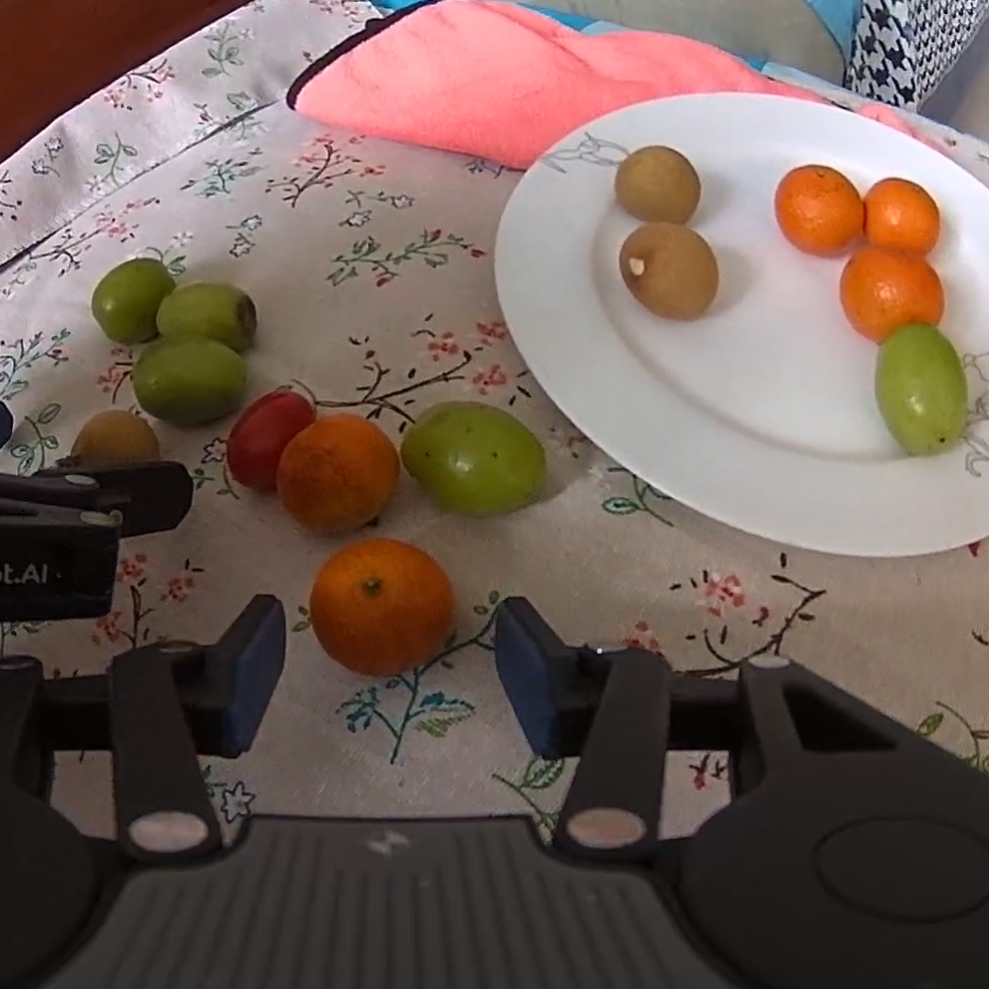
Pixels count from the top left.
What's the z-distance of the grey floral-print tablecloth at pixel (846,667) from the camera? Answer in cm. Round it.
About 14 cm

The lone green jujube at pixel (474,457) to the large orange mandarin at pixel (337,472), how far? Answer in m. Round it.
About 0.03 m

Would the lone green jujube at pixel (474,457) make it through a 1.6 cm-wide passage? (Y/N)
N

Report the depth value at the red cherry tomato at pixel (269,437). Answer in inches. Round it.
About 8 in

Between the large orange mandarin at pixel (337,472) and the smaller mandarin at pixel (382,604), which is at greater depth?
The large orange mandarin

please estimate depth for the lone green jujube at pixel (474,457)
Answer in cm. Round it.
About 18 cm

